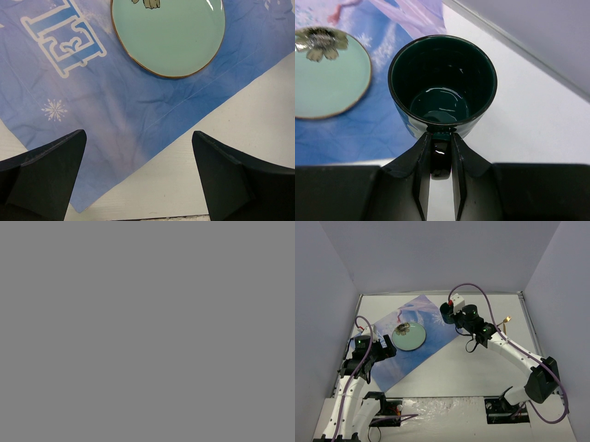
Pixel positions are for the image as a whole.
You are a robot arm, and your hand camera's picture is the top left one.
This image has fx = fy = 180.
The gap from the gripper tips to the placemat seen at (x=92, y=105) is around 15.2cm.
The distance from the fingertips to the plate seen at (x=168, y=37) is 21.5cm.
